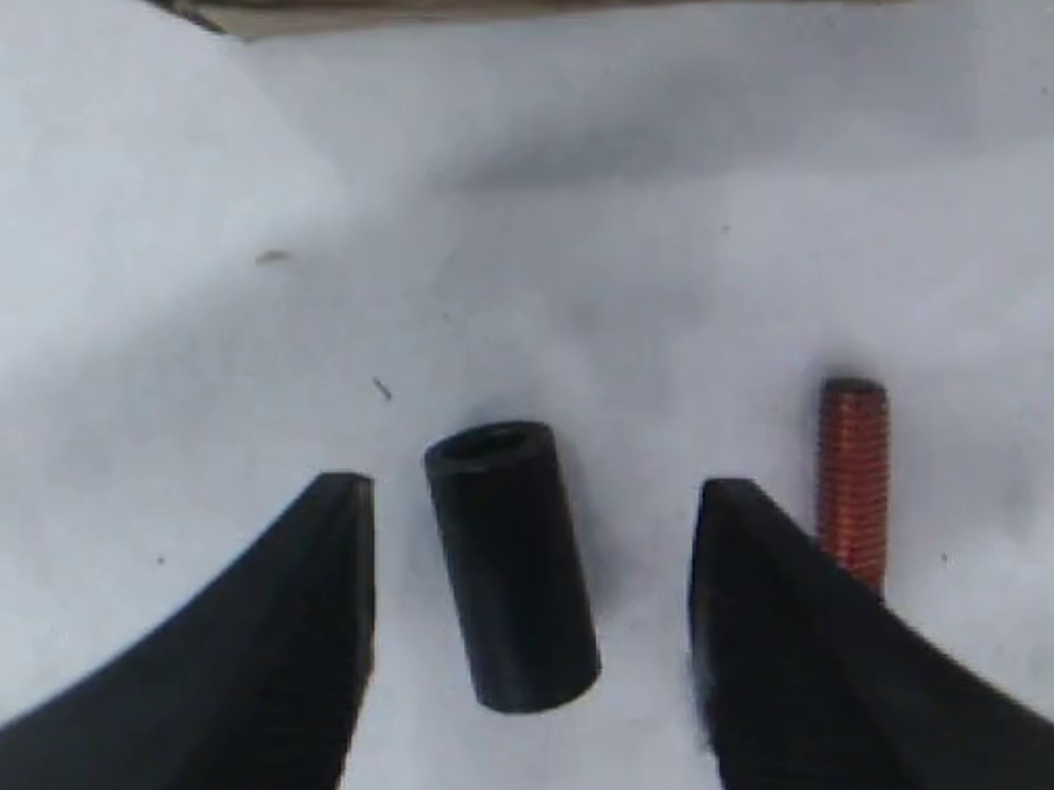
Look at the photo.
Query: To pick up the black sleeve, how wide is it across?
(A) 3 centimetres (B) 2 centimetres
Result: (B)
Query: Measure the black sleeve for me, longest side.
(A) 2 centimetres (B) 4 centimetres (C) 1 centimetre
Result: (B)
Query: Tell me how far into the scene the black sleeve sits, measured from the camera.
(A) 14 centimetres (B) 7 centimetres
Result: (A)
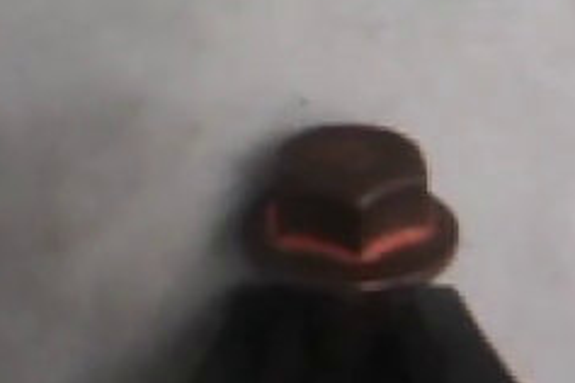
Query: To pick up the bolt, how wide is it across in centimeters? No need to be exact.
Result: 2 centimetres
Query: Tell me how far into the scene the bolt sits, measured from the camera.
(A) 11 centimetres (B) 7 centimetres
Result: (A)
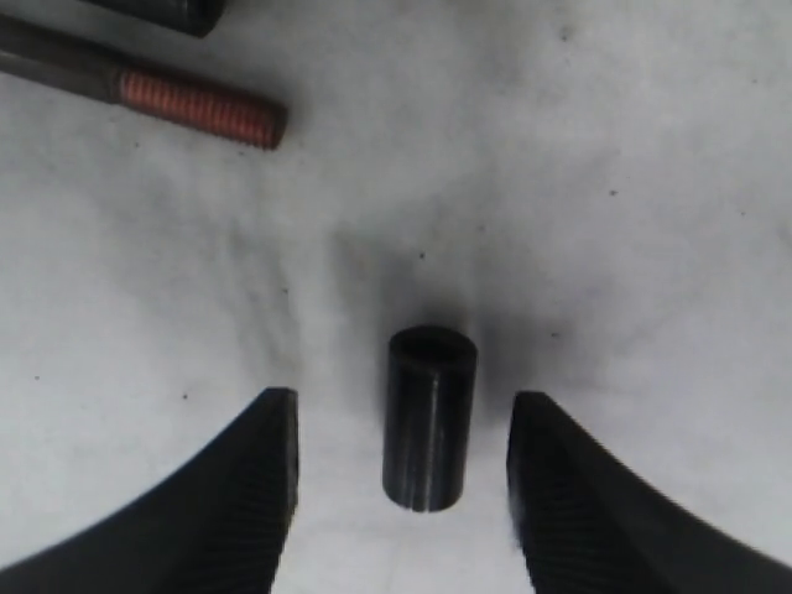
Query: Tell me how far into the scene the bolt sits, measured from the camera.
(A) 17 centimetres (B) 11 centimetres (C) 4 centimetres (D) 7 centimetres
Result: (B)
